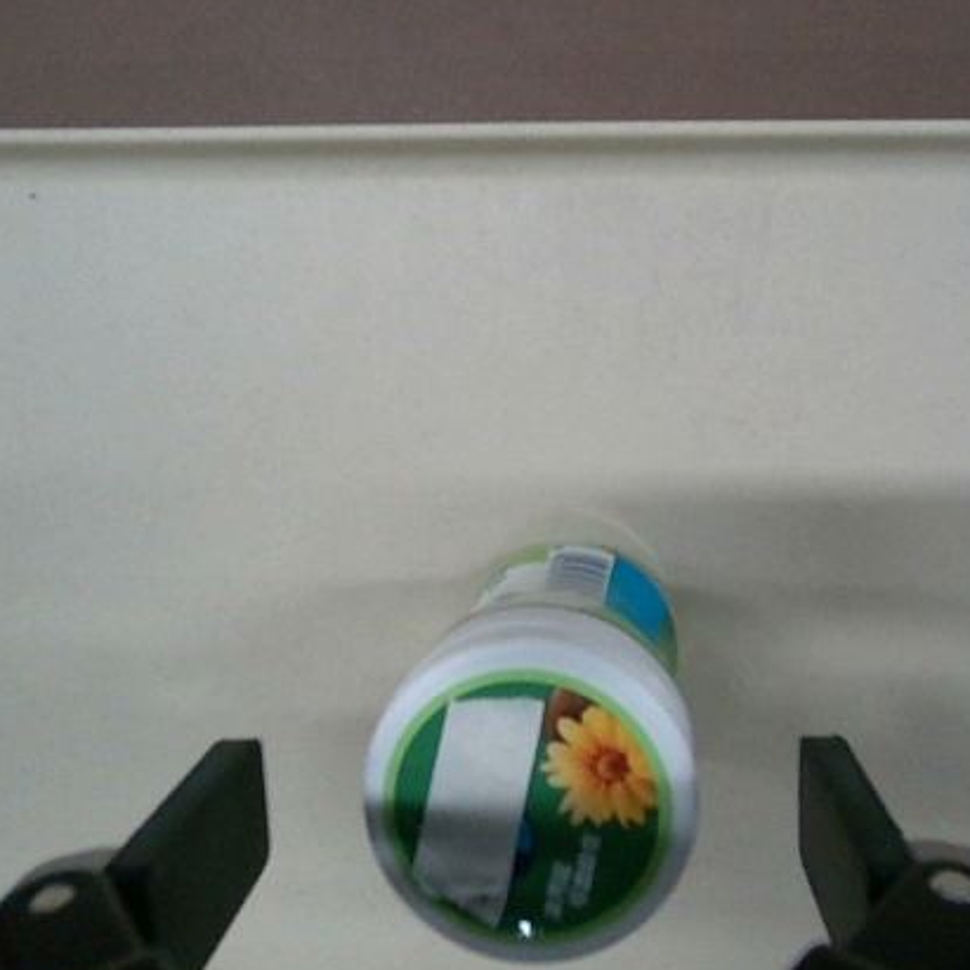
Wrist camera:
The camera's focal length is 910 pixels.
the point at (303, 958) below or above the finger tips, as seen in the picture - Below.
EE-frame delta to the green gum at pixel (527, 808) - 0cm to the left, 1cm down, 1cm back.
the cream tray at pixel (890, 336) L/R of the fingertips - Right.
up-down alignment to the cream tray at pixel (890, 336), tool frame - 7cm up.
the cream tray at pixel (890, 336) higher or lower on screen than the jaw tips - Higher.
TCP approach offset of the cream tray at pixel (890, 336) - 7cm.
